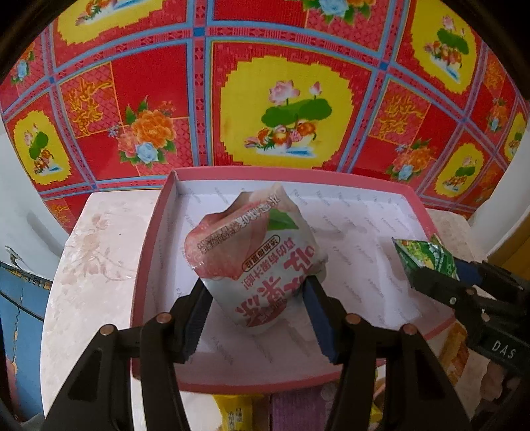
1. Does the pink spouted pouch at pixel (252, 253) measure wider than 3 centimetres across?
Yes.
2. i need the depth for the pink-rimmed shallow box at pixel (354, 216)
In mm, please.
201 millimetres.
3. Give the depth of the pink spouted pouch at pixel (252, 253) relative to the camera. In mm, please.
109 millimetres.
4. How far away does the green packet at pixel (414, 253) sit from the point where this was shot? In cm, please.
11.6 centimetres.
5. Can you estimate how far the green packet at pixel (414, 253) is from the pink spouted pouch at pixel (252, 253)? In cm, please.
12.0 centimetres.
